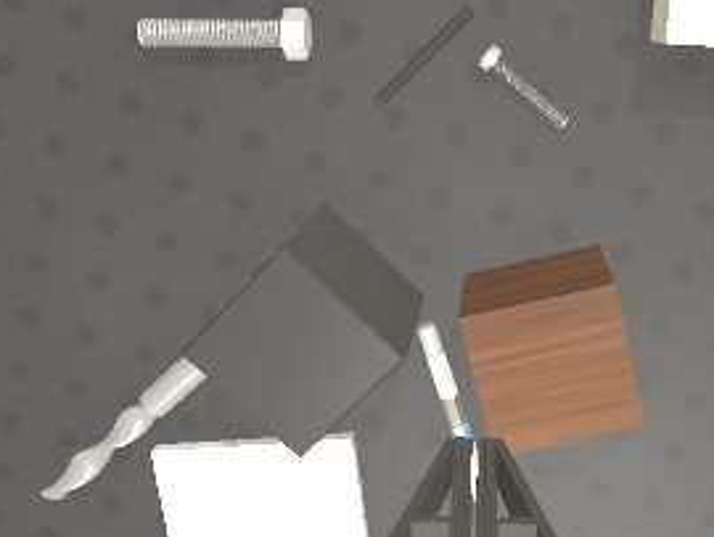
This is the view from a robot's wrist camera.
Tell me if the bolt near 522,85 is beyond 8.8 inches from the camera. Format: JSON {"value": true}
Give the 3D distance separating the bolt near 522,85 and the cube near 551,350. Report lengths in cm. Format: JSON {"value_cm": 10}
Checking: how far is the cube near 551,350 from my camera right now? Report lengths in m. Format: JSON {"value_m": 0.31}
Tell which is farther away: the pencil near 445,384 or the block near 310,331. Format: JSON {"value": "pencil"}
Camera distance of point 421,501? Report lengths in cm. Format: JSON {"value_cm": 14}
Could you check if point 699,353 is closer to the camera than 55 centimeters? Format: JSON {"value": true}
